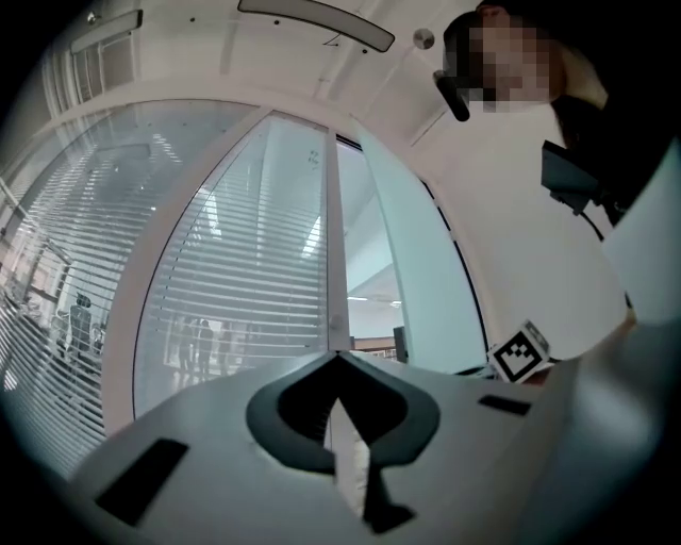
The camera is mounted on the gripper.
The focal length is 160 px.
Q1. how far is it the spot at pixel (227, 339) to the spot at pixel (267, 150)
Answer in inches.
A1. I'd say 26.7 inches.

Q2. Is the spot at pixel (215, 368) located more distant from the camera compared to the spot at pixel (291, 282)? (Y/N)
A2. N

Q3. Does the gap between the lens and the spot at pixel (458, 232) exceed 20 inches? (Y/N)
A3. Y

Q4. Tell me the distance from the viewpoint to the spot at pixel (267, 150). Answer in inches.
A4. The spot at pixel (267, 150) sits about 20.5 inches away.

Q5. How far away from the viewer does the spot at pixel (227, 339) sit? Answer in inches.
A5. It's 10.4 inches away.

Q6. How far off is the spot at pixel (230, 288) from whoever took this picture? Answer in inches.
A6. Around 11.9 inches.

